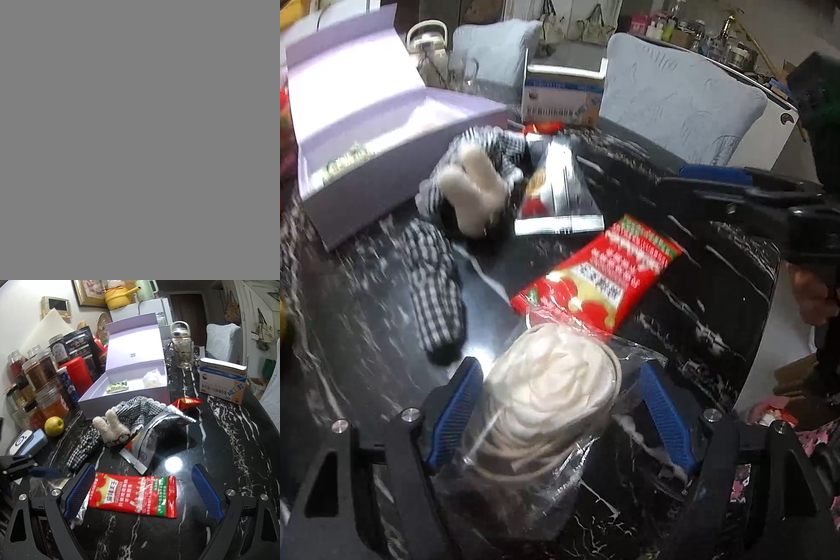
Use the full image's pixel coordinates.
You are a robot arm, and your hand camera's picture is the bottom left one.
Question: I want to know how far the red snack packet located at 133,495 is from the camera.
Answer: 15.0 cm

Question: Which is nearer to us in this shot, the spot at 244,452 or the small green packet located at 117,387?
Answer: the spot at 244,452

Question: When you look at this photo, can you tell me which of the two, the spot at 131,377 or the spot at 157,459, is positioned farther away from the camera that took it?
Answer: the spot at 131,377

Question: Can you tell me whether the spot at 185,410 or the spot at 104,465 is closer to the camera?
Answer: the spot at 104,465

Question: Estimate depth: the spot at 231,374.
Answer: 22.6 cm

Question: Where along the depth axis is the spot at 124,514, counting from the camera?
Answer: 14.0 cm

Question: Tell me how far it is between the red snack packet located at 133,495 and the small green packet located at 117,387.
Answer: 34.6 cm

